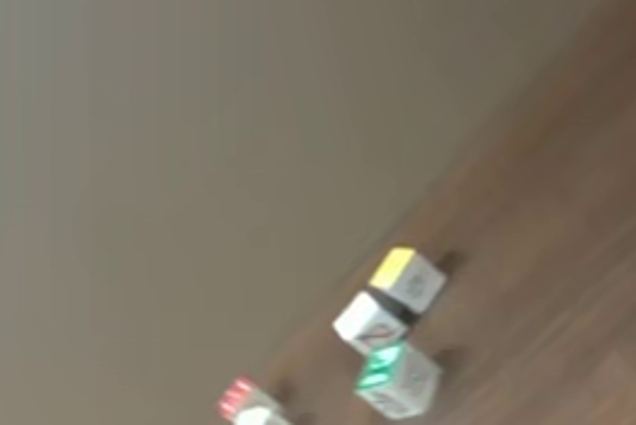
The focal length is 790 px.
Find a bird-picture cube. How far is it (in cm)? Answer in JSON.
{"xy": [404, 280], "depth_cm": 50.0}
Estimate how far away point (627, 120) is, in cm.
44.6
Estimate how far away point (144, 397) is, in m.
0.671
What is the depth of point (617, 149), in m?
0.437
